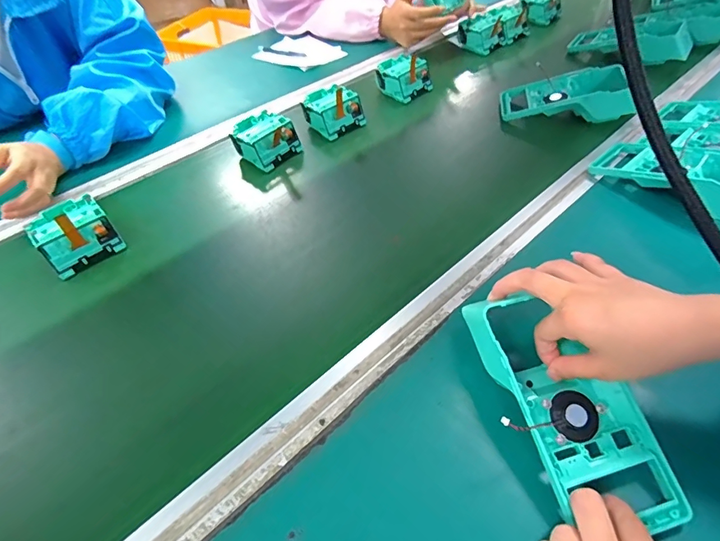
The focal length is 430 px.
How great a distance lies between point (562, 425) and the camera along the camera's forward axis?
1.009 feet

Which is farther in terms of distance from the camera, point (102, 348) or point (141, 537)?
point (102, 348)

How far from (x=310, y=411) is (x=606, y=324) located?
0.229 metres

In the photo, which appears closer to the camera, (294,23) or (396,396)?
(396,396)

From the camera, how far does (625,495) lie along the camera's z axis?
11.61 inches

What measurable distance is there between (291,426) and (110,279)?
0.280 meters

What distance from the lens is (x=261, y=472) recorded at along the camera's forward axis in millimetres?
321

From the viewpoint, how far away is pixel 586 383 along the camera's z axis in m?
0.326

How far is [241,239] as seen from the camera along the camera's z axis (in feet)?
1.750

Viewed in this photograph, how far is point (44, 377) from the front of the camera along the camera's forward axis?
402 mm

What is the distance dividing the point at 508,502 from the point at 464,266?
0.720 ft

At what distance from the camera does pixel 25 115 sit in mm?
682

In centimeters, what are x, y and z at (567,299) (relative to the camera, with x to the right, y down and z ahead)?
(15.0, 2.1, 30.9)

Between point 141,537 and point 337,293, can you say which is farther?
point 337,293

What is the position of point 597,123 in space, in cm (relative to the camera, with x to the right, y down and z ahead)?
(34.6, -21.5, 62.3)

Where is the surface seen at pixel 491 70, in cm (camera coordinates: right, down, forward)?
(23.9, -36.3, 77.6)

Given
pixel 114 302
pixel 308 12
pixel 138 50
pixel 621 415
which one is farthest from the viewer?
pixel 308 12

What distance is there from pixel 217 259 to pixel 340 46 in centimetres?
55.6

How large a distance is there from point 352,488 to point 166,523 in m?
0.132

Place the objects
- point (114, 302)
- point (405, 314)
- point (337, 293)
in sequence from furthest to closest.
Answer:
point (337, 293)
point (114, 302)
point (405, 314)

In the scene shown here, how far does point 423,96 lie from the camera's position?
71.2 cm

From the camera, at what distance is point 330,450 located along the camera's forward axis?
322 millimetres

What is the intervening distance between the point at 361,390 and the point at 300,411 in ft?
0.175
